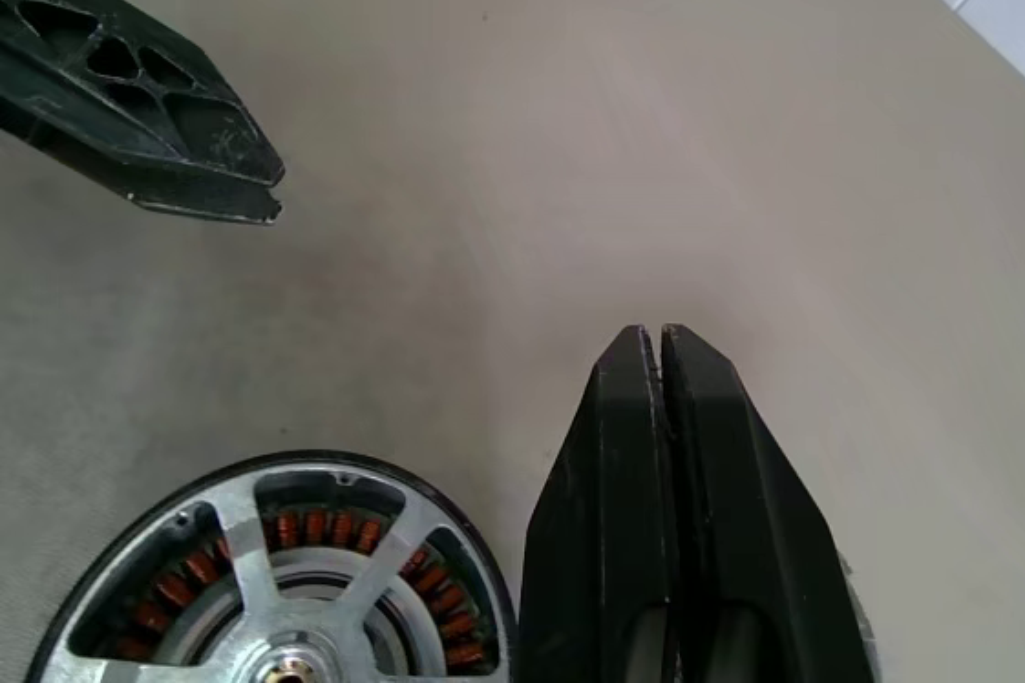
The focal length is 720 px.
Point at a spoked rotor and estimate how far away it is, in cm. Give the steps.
Location: (276, 585)
Edges: (90, 567), (497, 567)
Size in the image = 497 - 90 = 407 px
Real size: about 7.7 cm
Distance from the camera = focal length * real size / size in the image = 720 * 7.7 / 407 = 13.6 cm
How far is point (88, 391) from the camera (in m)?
0.174
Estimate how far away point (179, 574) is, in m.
0.140
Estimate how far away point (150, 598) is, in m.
0.137
